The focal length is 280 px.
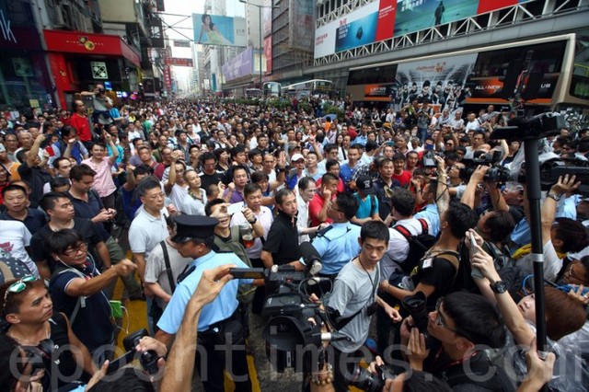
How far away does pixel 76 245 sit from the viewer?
231cm

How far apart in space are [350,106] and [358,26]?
1396 cm

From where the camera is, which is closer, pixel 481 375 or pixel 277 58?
pixel 481 375

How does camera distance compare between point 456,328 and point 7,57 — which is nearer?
point 456,328

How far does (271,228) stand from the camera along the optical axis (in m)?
3.10

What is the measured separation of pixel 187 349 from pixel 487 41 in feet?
72.4

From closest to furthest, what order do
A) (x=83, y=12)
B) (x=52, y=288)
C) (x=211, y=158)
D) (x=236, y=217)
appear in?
(x=52, y=288)
(x=236, y=217)
(x=211, y=158)
(x=83, y=12)

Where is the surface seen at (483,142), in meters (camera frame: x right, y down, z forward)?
(4.64, -1.32, 6.88)

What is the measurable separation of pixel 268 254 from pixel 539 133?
2.45m

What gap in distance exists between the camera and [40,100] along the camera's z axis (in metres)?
12.9

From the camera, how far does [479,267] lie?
5.65ft

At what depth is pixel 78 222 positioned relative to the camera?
10.4ft

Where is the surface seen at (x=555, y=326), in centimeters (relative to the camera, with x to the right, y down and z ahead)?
(149, 74, 160)

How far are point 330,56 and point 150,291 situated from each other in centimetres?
3980

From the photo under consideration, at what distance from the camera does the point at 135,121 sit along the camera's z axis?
11.5 m

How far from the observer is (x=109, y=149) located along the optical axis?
6488 millimetres

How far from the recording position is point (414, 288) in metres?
2.46

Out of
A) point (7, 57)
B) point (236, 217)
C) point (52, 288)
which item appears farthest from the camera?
point (7, 57)

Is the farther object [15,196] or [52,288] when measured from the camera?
[15,196]

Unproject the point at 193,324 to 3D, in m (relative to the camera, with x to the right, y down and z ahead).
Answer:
(-0.52, 0.66, 1.44)

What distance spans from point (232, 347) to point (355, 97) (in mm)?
23126

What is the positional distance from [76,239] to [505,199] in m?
5.13

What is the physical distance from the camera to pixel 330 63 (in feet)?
118
